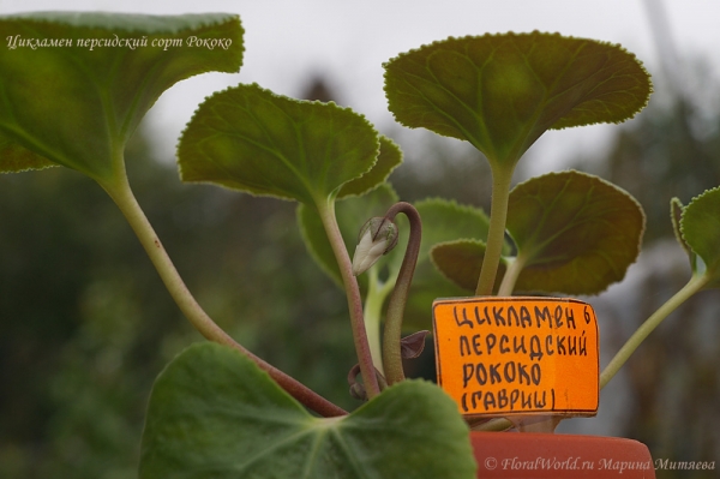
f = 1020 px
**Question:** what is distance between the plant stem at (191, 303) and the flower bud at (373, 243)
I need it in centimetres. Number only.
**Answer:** 3.6

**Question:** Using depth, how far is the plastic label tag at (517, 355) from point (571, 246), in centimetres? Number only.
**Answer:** 5.4

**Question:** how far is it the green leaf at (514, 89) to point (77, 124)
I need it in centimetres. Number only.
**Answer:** 7.8

